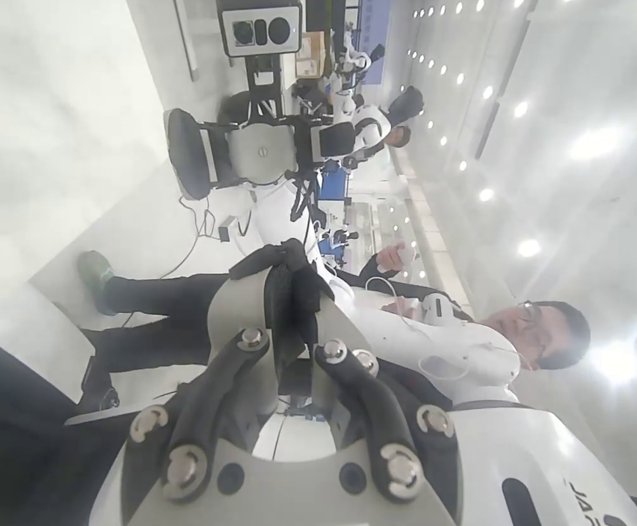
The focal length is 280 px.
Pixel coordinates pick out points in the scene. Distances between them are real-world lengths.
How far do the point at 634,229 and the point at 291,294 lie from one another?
4.915 meters

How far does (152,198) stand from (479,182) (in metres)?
5.886

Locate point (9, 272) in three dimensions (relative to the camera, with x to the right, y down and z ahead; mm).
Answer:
(-311, 10, 262)

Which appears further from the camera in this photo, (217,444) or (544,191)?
(544,191)

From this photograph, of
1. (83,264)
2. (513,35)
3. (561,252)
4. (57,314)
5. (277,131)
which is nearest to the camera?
(277,131)

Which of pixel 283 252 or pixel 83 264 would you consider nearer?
pixel 283 252

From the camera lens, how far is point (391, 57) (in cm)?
622.6

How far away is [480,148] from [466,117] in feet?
2.484

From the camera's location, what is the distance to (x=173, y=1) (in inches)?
63.44

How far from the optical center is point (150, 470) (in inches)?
2.30

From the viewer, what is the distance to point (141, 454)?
0.201ft

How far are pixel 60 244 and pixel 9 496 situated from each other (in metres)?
0.525

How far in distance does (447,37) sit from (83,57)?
771.9 cm

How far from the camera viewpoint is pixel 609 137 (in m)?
3.757

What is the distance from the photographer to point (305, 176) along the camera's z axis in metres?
0.260

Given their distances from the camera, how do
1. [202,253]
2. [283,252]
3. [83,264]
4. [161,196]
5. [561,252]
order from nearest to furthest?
1. [283,252]
2. [83,264]
3. [161,196]
4. [202,253]
5. [561,252]

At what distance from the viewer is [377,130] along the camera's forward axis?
184.8cm

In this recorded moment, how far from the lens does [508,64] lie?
5174mm

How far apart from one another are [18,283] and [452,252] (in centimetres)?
646.7

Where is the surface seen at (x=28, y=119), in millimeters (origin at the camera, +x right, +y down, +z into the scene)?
(-300, -147, 279)

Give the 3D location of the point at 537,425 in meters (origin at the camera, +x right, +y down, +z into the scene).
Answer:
(0.269, 0.203, 0.363)

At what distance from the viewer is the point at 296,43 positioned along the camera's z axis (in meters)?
0.247
